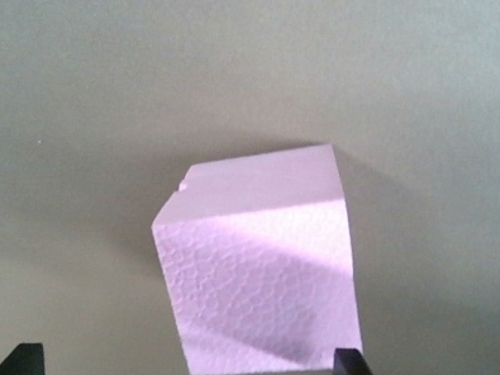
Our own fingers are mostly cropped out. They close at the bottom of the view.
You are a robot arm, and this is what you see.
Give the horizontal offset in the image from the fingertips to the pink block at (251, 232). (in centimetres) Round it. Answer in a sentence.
Measured sideways from the fingers, the position of the pink block at (251, 232) is 2 cm to the right.
